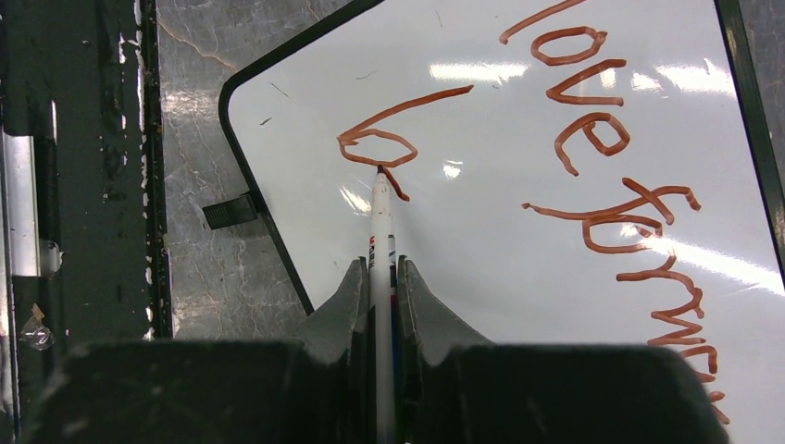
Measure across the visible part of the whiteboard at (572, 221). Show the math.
Real size ~ 20.8 cm
Opposite edges: (274, 221), (767, 221)
Size in pixels = 767 - 274 = 493 px
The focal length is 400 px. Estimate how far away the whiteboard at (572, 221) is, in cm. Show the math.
Depth = focal length * real size / size in pixels = 400 * 20.8 / 493 = 16.9 cm
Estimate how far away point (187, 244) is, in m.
0.222
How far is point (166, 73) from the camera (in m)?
0.217
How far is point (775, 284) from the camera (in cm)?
14.8
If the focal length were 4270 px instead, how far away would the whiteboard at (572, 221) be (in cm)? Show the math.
Depth = focal length * real size / size in pixels = 4270 * 20.8 / 493 = 180.2 cm
